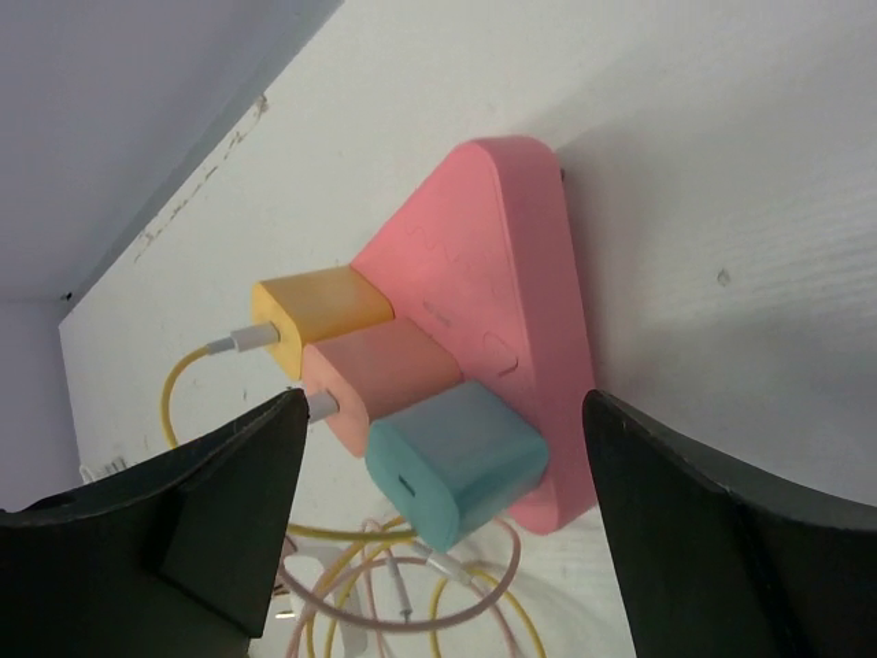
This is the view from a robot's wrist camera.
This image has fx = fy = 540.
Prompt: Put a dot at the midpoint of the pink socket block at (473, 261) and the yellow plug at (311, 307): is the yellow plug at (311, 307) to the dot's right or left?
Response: left

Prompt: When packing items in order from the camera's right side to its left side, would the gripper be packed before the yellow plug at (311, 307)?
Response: yes

